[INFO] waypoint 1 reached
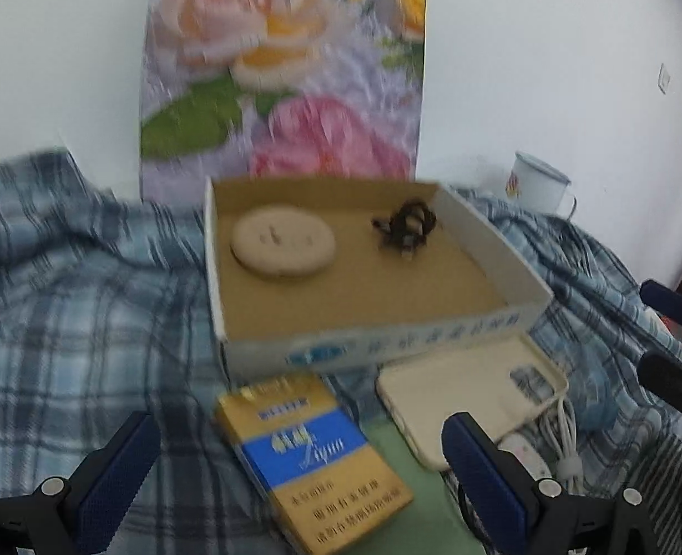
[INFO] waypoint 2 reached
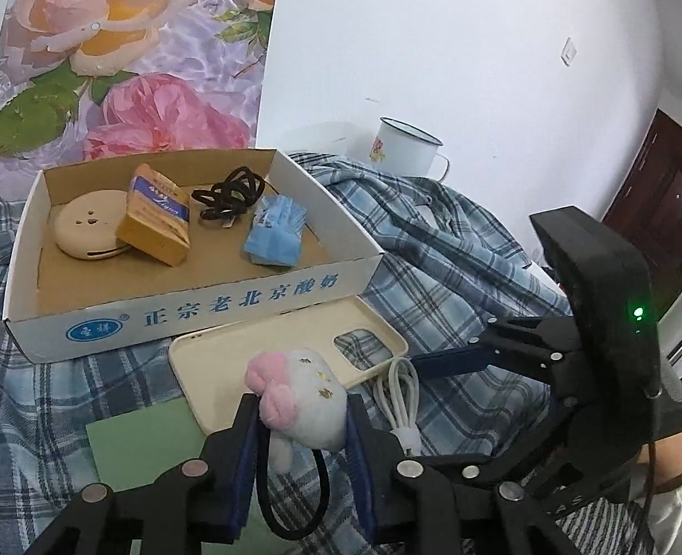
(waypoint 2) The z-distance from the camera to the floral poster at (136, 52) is 235 mm.
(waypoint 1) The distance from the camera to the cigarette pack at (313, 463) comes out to 123 mm.
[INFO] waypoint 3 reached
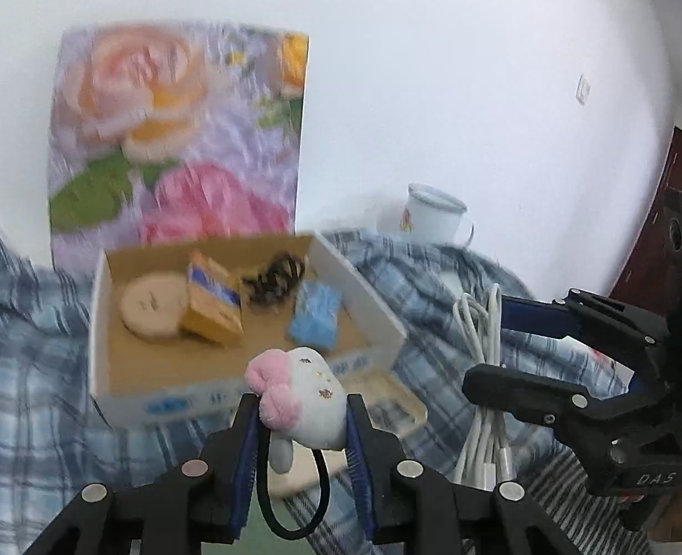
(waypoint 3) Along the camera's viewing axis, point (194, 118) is 323 mm out.
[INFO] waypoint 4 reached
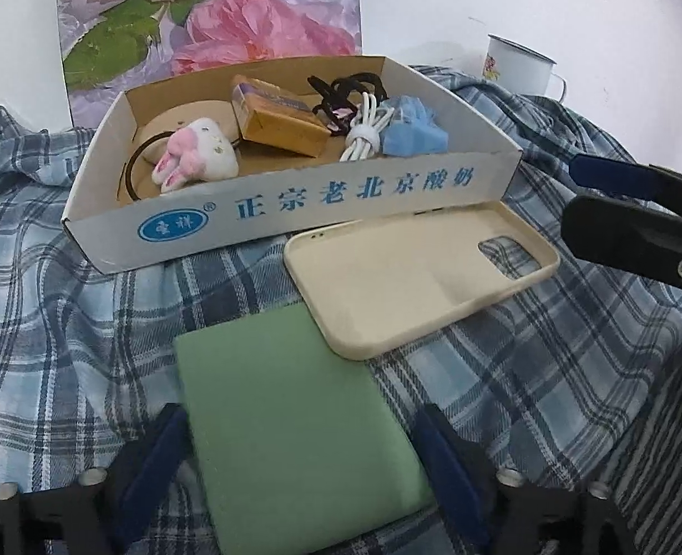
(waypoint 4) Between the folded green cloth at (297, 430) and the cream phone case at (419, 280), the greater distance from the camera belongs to the cream phone case.
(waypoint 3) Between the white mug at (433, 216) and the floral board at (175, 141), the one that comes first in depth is the floral board.
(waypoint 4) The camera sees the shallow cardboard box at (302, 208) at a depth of 153 mm.
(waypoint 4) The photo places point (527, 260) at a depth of 182 mm.
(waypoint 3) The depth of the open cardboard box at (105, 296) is 251 mm.
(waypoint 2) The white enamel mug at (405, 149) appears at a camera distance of 478 mm.
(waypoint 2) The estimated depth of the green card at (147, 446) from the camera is 127 mm.
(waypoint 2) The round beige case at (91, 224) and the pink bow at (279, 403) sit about 211 mm from each other.
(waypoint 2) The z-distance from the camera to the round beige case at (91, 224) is 202 mm.
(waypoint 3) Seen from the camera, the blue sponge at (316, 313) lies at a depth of 282 mm.
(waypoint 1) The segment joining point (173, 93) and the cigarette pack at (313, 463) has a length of 328 mm.
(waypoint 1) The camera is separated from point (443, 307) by 254 mm.
